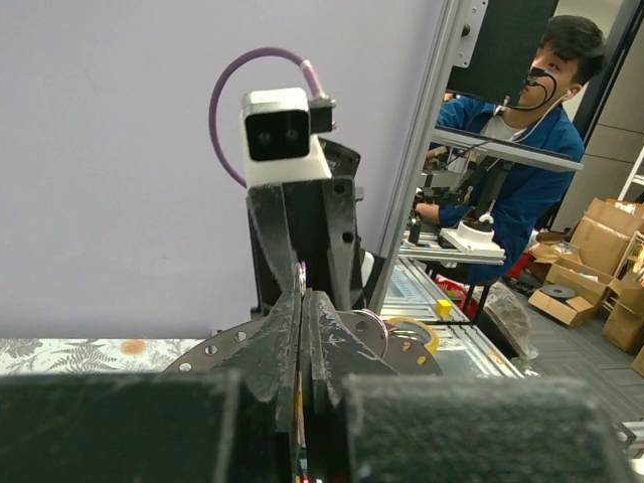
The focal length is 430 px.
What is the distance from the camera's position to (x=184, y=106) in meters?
0.628

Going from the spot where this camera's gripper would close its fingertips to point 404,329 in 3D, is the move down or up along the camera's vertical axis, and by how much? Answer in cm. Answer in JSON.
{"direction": "down", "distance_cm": 15.2}

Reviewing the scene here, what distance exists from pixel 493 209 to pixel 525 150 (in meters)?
0.602

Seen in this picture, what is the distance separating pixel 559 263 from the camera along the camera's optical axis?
132.98 inches

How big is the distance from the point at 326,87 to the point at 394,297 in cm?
55.8

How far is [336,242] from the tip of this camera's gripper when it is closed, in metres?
0.113

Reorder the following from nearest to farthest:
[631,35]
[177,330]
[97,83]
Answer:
[97,83]
[177,330]
[631,35]

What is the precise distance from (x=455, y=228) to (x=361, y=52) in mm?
917

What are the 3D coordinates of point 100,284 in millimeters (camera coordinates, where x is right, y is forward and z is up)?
(-365, 699, -70)

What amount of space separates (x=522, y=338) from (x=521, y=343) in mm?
30

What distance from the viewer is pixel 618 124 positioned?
12.331 ft

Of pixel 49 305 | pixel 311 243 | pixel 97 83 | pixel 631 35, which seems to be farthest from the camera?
pixel 631 35

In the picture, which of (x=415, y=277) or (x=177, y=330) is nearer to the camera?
(x=177, y=330)

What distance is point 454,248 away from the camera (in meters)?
1.401

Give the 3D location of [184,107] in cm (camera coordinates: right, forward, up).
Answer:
(-20.1, 62.8, 19.6)

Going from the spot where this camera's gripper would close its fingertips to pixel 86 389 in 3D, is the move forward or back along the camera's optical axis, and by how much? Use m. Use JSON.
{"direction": "back", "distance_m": 0.117}

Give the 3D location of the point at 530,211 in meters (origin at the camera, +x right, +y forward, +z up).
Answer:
(0.679, 1.417, 0.096)

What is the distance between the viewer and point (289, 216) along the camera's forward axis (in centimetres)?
27.9

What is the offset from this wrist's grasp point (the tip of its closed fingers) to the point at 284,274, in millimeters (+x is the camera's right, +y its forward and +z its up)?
(-16, 100, 1)

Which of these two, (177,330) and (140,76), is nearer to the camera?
(140,76)

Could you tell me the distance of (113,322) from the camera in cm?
73.1

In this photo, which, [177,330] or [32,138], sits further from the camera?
[177,330]

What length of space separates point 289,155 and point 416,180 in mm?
491

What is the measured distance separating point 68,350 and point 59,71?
41.7 centimetres

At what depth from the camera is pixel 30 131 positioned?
587mm

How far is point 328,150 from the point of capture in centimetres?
35.7

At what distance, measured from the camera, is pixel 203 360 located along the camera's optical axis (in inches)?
5.99
